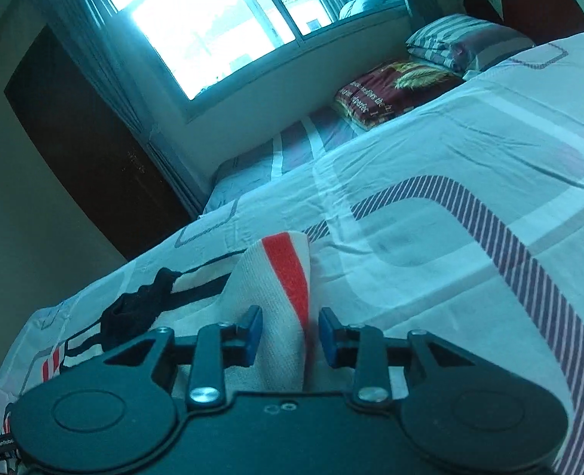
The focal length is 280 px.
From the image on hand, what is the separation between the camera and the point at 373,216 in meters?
0.225

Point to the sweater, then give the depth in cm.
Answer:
(274,285), 16.5 cm

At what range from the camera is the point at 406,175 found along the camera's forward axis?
0.243 m

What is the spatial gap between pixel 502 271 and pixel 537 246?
1.25 inches

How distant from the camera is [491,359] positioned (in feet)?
0.326

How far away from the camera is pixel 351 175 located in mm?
293

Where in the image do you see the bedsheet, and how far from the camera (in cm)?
[451, 216], 18.0 cm

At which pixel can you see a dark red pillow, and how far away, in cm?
(397, 89), 97.4 cm

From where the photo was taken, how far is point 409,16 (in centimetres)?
126.5

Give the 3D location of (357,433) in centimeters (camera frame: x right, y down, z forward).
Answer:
(1.3, 3.9, 4.6)

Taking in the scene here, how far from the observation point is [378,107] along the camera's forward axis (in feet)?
3.190

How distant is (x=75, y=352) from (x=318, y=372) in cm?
40.1

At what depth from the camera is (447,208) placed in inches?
7.39

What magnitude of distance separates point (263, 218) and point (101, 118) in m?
1.845

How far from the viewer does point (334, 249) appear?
8.60 inches

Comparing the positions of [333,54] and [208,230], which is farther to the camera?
[333,54]

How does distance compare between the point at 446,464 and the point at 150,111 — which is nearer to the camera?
the point at 446,464

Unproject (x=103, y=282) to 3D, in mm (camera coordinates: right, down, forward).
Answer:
(-369, 85, 464)

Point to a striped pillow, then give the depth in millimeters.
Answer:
(466,43), 835 millimeters

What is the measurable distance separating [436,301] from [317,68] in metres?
1.702

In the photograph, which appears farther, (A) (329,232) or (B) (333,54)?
(B) (333,54)

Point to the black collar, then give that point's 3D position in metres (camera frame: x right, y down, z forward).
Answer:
[141,304], at (-0.182, 0.079, 0.302)
